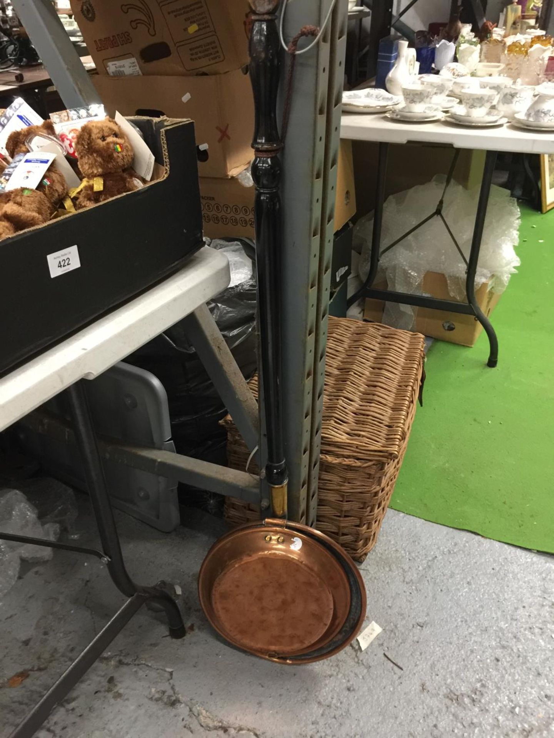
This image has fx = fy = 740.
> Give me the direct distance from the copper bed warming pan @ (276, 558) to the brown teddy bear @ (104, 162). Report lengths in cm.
74.2 cm.
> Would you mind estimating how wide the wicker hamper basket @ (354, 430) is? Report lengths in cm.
36.1 cm.
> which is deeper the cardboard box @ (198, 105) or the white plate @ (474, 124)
The white plate.
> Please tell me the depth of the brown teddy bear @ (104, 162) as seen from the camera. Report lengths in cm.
109.1 cm.
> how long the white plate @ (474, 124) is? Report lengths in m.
0.160 m.
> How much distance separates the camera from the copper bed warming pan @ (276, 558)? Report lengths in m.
1.349 m.
